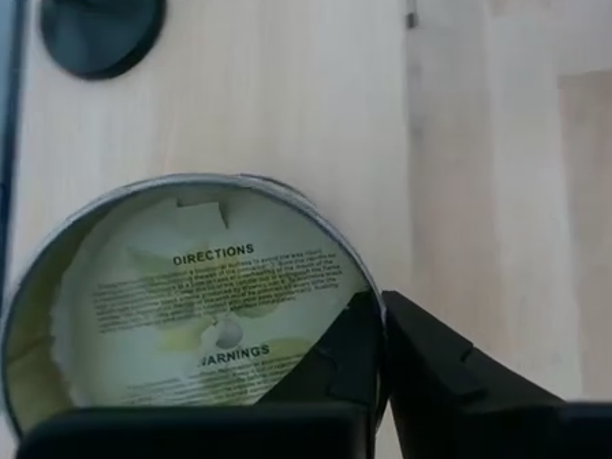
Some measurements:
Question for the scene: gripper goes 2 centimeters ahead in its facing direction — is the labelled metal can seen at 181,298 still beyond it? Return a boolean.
false
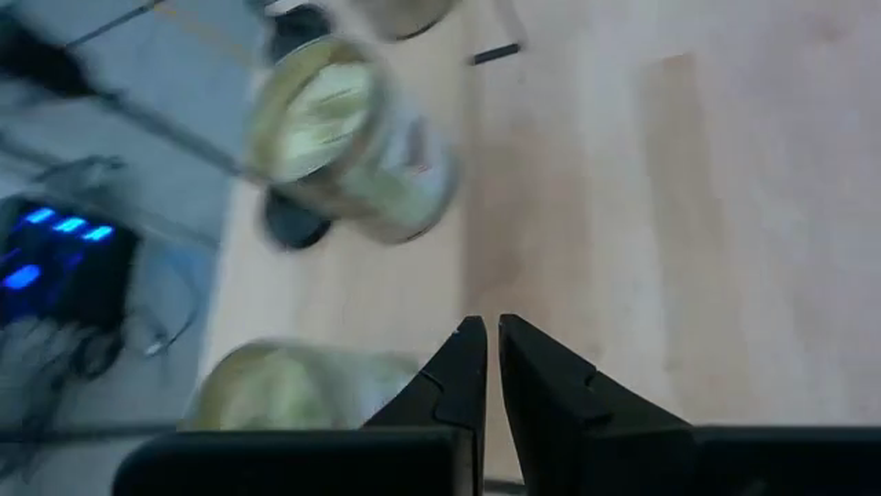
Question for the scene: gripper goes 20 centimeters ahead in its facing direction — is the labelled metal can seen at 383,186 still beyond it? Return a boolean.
false
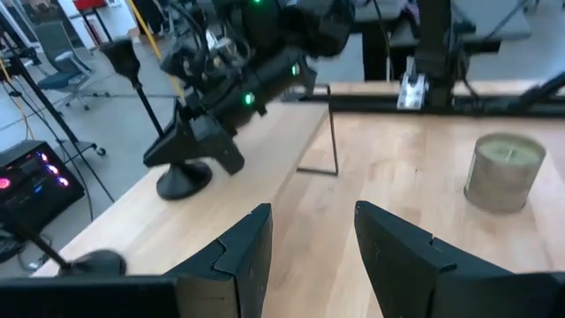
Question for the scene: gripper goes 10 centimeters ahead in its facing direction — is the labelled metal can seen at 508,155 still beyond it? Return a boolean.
true
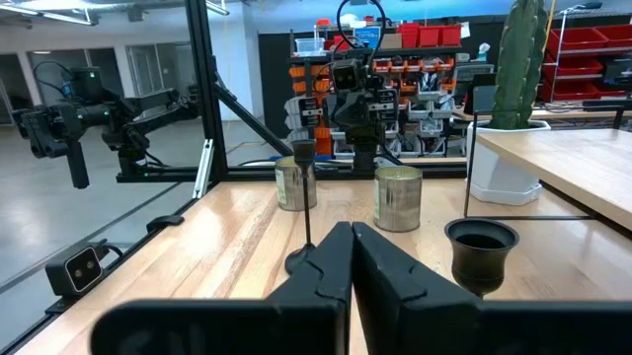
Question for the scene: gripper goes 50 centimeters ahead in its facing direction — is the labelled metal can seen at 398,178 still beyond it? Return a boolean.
false
